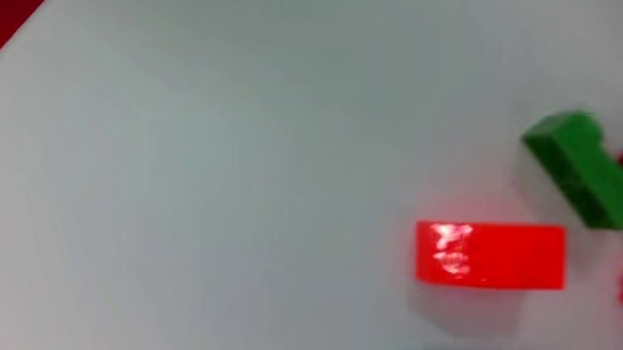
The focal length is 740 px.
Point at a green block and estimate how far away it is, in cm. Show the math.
Position in the image: (565, 141)
Edge pixels: (562, 190), (608, 155)
Span in the image = √((608 - 562)² + (190 - 155)²) = 58 px
Physical span ≈ 1.5 cm
Distance from the camera = focal length · physical span / span in the image = 740 · 1.5 / 58 = 19.1 cm
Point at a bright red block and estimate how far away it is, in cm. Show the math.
Position in the image: (458, 254)
Edge pixels: (418, 253), (564, 258)
Span in the image = √((564 - 418)² + (258 - 253)²) = 146 px
Physical span ≈ 3.4 cm
Distance from the camera = focal length · physical span / span in the image = 740 · 3.4 / 146 = 17.2 cm
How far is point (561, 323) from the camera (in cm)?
19.8
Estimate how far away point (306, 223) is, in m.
0.192
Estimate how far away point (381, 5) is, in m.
0.199
